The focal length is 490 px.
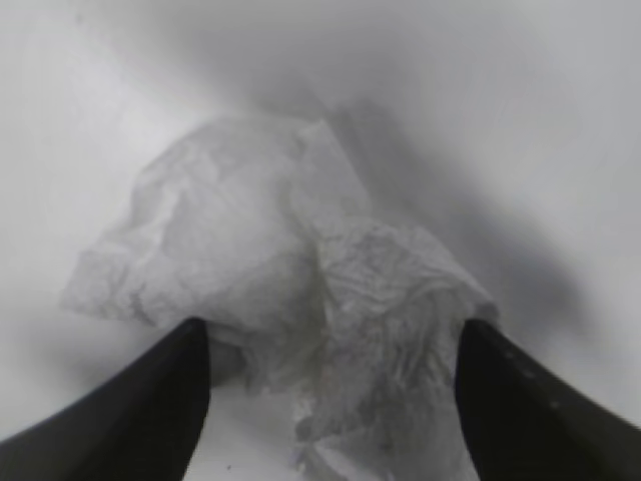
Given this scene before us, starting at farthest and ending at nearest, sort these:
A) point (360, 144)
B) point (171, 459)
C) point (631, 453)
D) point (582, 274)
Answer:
point (582, 274) → point (360, 144) → point (171, 459) → point (631, 453)

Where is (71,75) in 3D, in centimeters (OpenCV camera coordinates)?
(-5.2, -3.1, 10.5)

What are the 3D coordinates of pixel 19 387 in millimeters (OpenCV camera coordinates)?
(-72, 39, 119)

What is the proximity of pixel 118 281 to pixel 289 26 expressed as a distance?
7.0 centimetres

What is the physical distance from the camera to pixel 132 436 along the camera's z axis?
7.8cm

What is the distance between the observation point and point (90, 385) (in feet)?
0.402

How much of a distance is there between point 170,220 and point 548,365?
118 millimetres

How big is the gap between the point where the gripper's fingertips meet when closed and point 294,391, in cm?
1.5

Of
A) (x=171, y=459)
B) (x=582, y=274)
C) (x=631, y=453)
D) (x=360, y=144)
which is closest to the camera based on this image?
(x=631, y=453)

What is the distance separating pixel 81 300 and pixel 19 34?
5.8 centimetres

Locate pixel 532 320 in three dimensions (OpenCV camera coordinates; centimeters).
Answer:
(6.2, 2.8, 14.6)

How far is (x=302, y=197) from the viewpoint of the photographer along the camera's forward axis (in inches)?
4.47

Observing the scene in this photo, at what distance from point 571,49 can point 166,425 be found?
127 millimetres

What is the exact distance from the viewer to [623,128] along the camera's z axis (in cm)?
13.5

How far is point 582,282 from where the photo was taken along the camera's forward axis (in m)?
0.146

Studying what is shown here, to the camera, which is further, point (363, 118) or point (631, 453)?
point (363, 118)

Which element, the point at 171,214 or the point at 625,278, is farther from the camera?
the point at 625,278

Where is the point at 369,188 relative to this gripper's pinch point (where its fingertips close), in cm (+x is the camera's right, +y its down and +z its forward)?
(1.0, -4.0, 0.0)

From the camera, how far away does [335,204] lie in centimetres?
11.5

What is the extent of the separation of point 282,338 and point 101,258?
4.6 cm

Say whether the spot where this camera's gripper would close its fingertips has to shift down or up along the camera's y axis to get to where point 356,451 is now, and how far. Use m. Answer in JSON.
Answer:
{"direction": "down", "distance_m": 0.024}

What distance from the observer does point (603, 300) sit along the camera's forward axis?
150 millimetres

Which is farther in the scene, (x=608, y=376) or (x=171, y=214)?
(x=608, y=376)

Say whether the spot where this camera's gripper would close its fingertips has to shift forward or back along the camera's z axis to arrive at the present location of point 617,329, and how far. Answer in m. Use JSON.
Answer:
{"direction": "forward", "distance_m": 0.034}

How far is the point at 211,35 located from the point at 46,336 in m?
0.079

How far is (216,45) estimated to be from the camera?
0.357 ft

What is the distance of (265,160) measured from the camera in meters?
0.113
